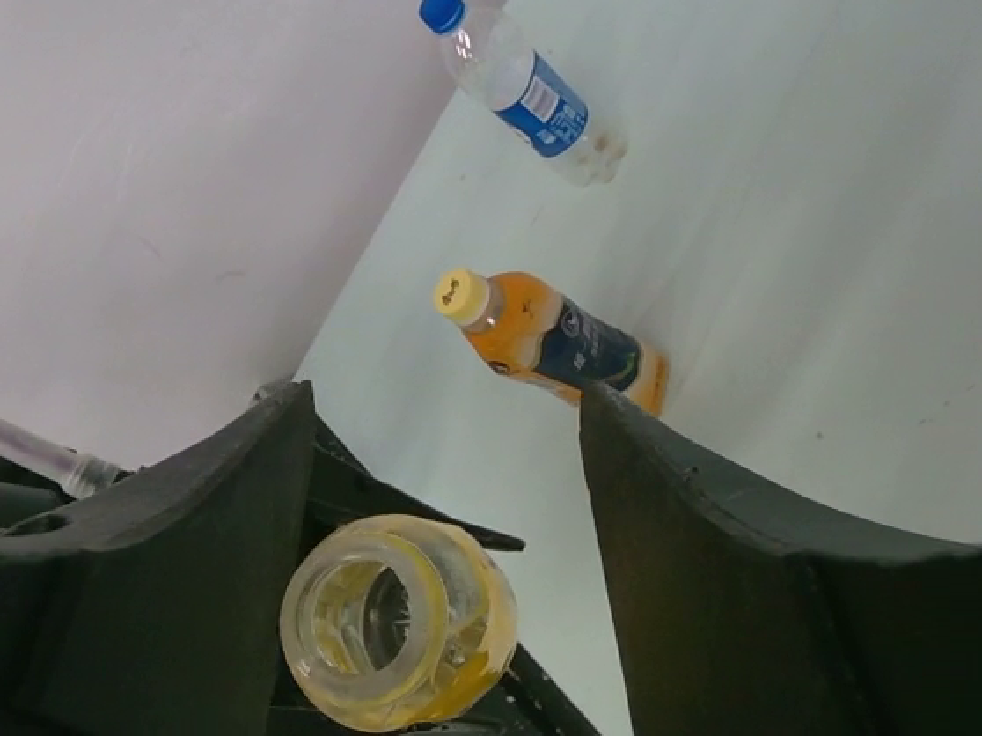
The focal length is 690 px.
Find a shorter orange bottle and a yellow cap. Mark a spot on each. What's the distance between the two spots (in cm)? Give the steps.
Shorter orange bottle: at (532, 335), depth: about 41.3 cm
Yellow cap: at (461, 291), depth: about 38.9 cm
Difference in the image plane: about 4.9 cm
Depth difference = 41.3 - 38.9 = 2.4 cm
Straight-line distance = sqrt(difference in the image plane^2 + depth difference^2) = sqrt(4.9^2 + 2.4^2) = 5.5 cm
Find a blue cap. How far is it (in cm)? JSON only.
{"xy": [440, 9], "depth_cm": 49.5}
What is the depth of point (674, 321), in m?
0.540
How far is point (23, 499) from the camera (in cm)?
25.2
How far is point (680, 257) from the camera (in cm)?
55.7
